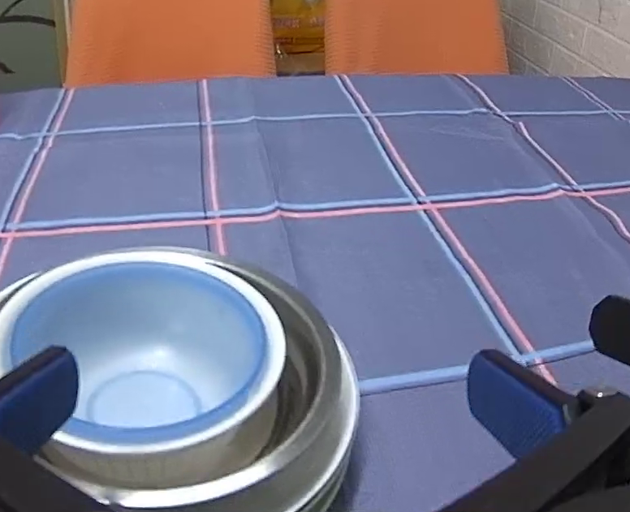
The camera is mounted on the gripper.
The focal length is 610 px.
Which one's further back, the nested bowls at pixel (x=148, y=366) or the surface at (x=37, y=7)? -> The surface at (x=37, y=7) is farther.
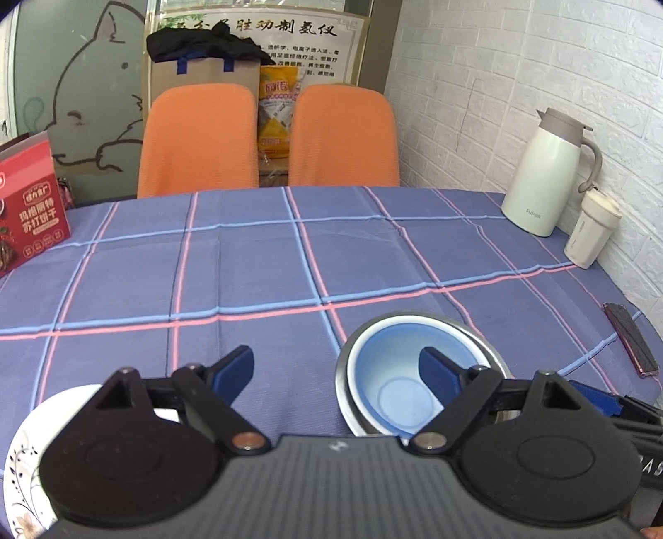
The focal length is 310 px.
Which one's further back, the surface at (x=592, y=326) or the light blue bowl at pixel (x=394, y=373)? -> The surface at (x=592, y=326) is farther.
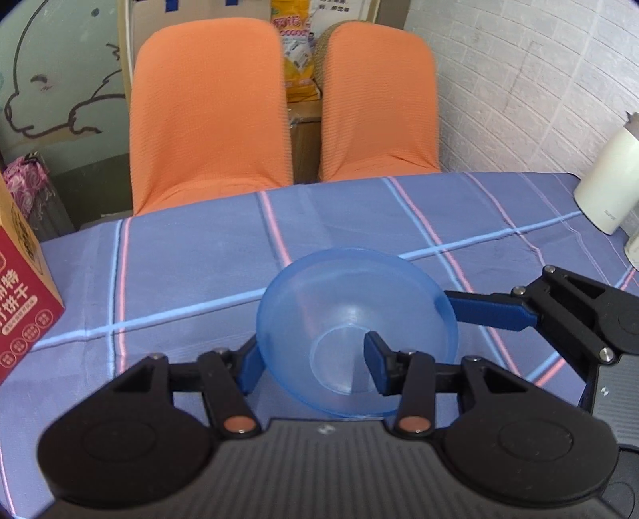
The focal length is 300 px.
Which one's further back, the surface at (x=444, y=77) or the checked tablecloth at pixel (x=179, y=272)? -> The surface at (x=444, y=77) is farther.
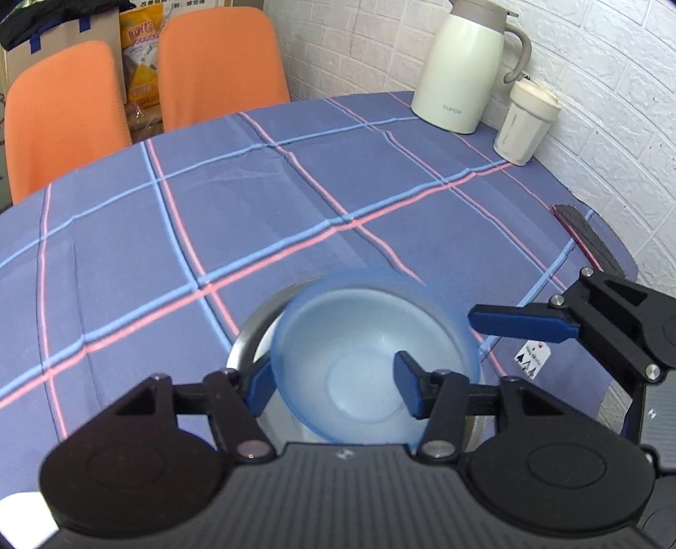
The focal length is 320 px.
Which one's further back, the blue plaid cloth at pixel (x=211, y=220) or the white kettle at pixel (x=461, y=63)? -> The white kettle is farther.
